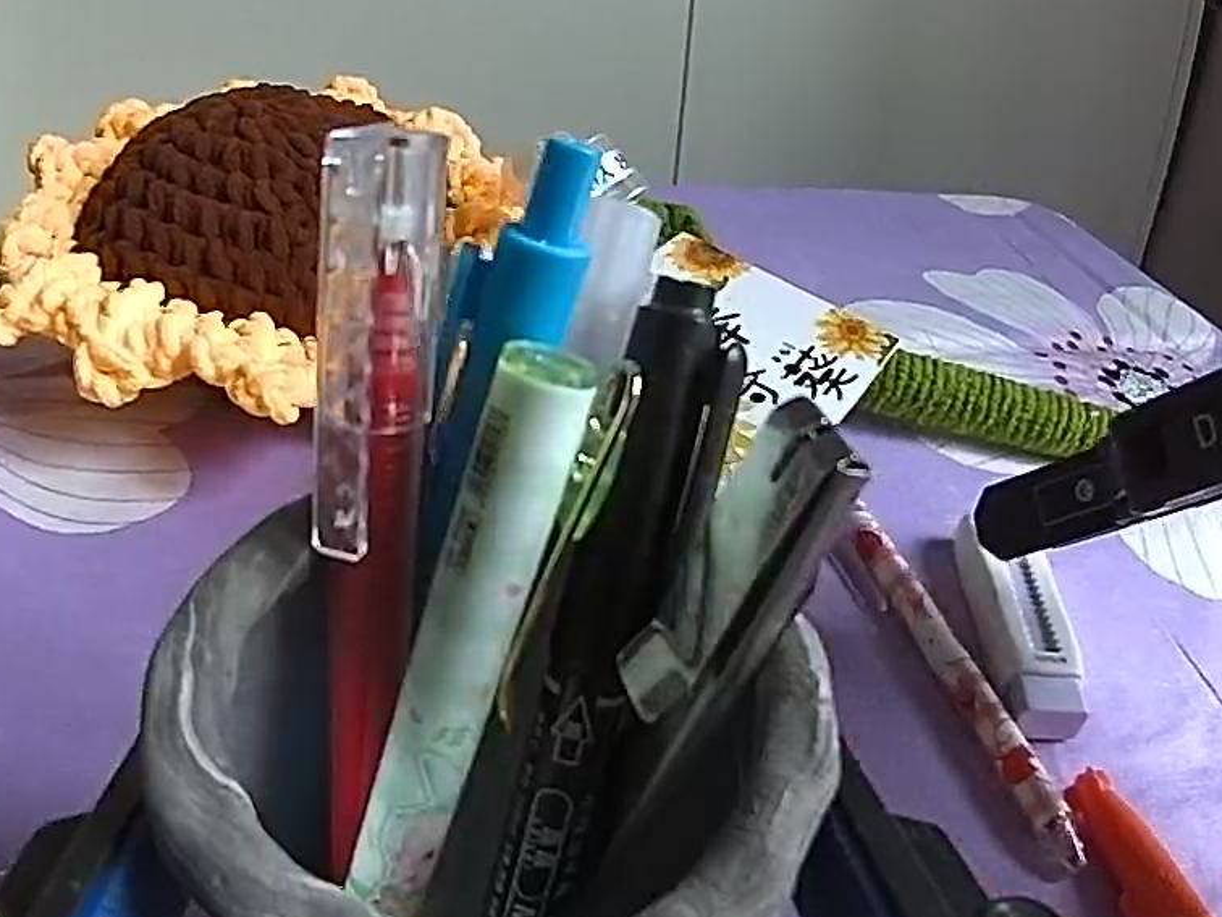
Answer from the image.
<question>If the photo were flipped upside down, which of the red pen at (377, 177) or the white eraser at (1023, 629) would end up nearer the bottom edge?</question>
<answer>the red pen</answer>
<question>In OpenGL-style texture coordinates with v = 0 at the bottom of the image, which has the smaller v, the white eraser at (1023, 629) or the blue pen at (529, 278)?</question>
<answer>the white eraser</answer>
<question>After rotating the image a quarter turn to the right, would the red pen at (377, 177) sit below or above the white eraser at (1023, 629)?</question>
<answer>above</answer>
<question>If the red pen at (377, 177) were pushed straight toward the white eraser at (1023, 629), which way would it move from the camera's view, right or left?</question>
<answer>right</answer>
